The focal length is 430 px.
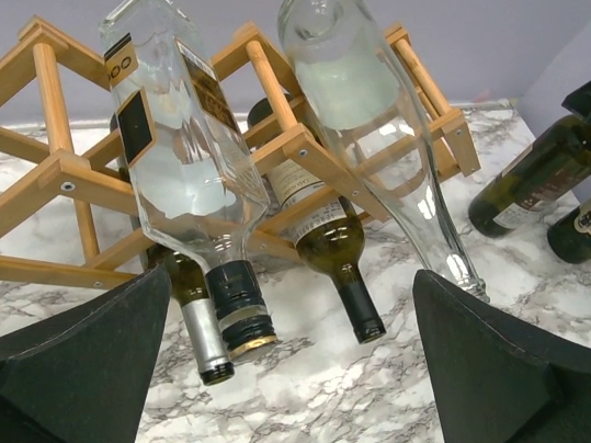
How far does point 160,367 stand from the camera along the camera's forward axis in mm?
425

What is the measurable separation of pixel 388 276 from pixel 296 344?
155 millimetres

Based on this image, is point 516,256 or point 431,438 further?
point 516,256

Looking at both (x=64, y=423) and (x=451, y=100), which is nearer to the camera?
(x=64, y=423)

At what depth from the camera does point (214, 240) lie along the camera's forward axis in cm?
25.6

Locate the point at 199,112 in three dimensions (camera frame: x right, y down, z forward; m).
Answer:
(-0.060, -0.068, 0.270)

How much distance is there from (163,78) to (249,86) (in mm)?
326

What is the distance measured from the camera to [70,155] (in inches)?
9.80

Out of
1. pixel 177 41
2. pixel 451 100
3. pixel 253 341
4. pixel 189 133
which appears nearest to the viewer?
pixel 253 341

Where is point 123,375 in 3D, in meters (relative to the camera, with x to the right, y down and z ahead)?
(-0.045, 0.040, 0.113)

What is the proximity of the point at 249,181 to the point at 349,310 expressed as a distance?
0.20m

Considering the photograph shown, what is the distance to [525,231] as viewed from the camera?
2.152ft

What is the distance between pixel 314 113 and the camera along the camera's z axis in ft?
1.20

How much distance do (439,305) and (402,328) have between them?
1.373 feet

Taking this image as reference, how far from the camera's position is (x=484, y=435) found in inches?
3.55

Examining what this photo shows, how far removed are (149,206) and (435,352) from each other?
7.64 inches

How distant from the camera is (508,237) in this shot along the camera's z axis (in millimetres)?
640

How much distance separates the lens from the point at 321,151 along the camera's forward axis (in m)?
0.32

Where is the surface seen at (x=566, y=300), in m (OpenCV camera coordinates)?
(0.394, 0.116, 0.605)

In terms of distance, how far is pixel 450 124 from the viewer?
14.20 inches

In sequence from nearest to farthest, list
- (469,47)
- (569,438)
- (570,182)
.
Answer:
(569,438) → (570,182) → (469,47)

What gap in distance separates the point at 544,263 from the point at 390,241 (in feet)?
0.84

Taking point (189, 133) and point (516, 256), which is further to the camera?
point (516, 256)
